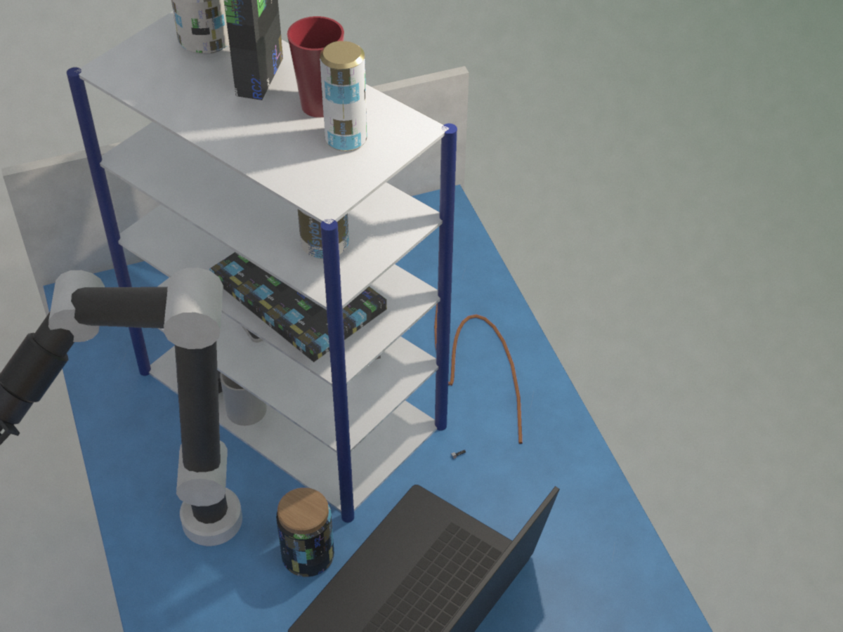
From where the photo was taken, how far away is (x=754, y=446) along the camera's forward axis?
3.058 meters

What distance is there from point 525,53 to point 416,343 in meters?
2.048

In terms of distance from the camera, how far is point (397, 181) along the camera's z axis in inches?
96.57

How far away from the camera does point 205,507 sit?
6.297ft

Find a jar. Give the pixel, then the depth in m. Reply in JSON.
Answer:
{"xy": [305, 532], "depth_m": 1.842}

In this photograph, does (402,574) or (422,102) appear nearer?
(402,574)

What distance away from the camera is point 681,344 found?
10.724ft

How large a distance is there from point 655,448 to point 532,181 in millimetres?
955

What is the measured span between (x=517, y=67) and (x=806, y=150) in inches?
35.64

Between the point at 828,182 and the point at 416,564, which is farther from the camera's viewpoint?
the point at 828,182

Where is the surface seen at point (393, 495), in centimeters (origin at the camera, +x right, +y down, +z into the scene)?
(-4.3, 28.0, 203.0)

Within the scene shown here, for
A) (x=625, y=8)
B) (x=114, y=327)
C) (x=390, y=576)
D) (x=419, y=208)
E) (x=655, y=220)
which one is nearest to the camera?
(x=419, y=208)

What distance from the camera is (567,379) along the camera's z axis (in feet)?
7.177

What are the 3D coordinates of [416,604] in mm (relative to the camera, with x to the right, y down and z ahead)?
(-8, 419, 1888)

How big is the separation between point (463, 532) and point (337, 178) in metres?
0.646

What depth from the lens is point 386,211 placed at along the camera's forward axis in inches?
69.97

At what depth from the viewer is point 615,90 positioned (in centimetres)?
394.4

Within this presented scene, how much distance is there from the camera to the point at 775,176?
145.30 inches
